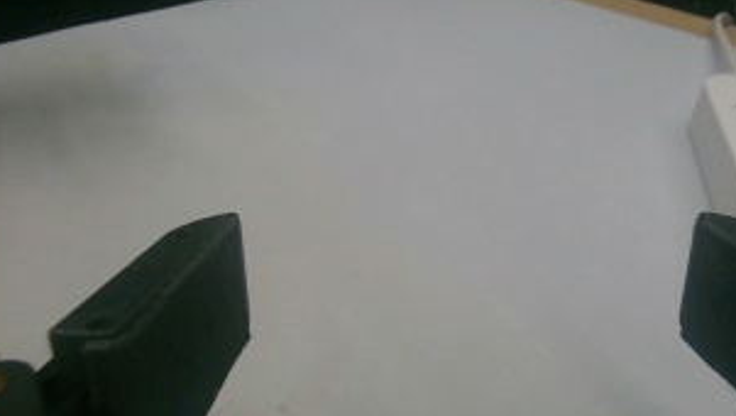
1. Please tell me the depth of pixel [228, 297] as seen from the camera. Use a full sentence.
The distance between the lens and pixel [228, 297] is 3.6 inches.
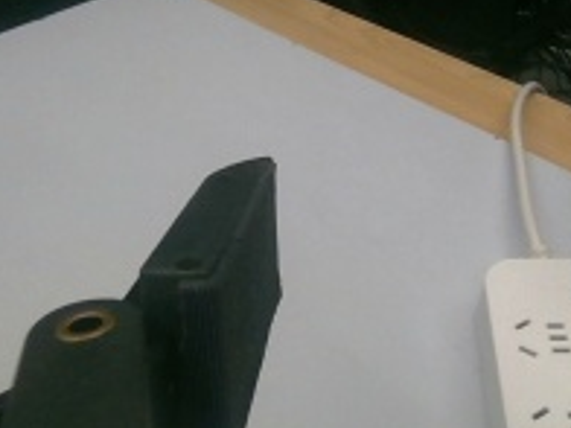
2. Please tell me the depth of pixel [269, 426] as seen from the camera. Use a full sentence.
The distance between the lens and pixel [269, 426] is 11.1 inches.
